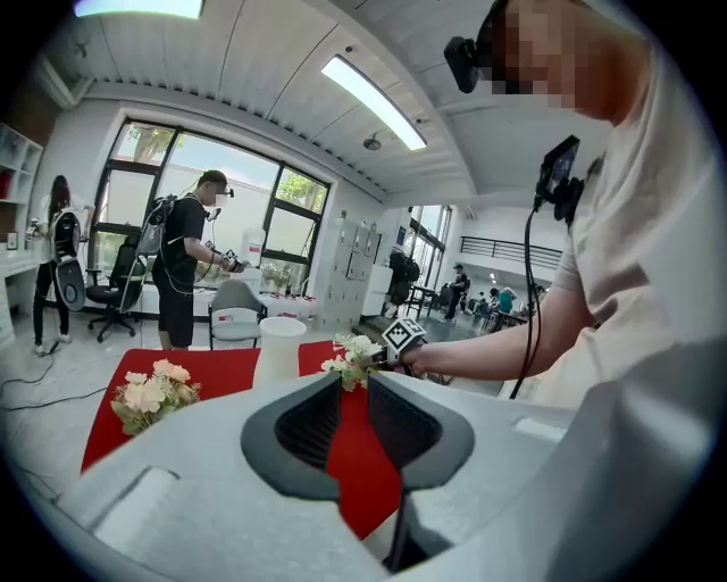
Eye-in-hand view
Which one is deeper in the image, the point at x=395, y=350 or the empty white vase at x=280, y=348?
the point at x=395, y=350
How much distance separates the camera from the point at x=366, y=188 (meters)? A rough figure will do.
3.05 m
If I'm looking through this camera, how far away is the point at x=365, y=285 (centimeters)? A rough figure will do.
318 cm
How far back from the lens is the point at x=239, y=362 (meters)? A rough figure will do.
0.46 m
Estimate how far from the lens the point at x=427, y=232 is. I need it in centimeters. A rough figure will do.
423 cm
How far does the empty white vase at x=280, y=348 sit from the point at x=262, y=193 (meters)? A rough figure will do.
2.96 m
